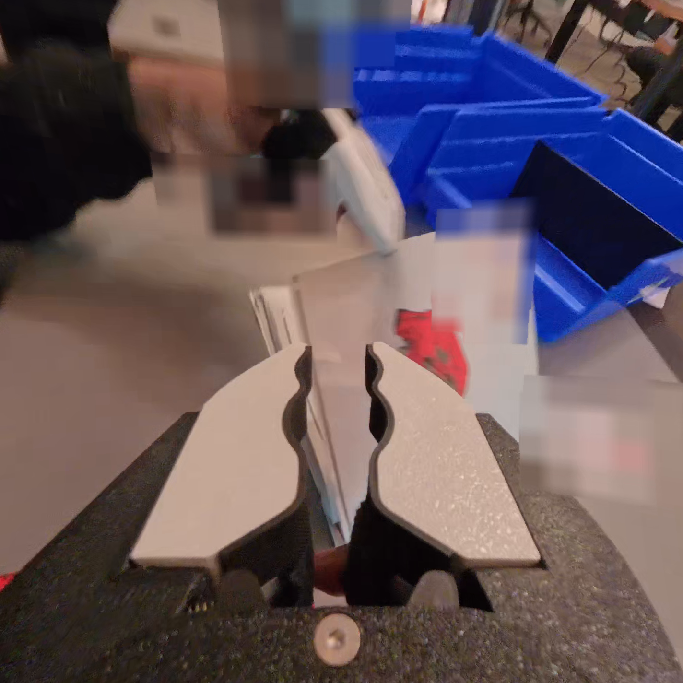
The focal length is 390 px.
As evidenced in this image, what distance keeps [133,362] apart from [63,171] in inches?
4.98

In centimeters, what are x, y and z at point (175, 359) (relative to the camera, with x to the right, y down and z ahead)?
(-11.6, 1.5, 27.1)

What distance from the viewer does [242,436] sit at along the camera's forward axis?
3.38 inches

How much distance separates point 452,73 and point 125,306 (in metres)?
0.548

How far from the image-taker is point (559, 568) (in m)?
0.059

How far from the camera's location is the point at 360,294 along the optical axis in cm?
20.1

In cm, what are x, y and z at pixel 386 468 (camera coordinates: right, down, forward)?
(0.9, 2.7, 7.8)

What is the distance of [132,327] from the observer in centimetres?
28.0

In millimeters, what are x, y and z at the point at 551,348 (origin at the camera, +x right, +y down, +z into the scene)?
(194, 10, 356)

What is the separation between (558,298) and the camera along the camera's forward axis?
305 millimetres

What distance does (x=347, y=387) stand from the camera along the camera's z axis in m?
0.195

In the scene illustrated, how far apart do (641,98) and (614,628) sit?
2.766ft

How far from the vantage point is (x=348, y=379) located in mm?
196

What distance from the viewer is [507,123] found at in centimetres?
40.0

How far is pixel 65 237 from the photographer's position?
1.054 ft
